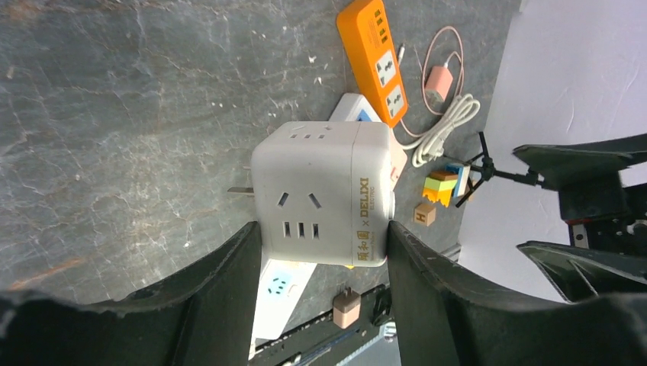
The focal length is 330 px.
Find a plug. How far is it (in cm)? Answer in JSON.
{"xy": [439, 79], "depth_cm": 52.7}
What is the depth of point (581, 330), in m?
0.037
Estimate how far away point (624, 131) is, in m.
0.669
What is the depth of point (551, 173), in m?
0.309
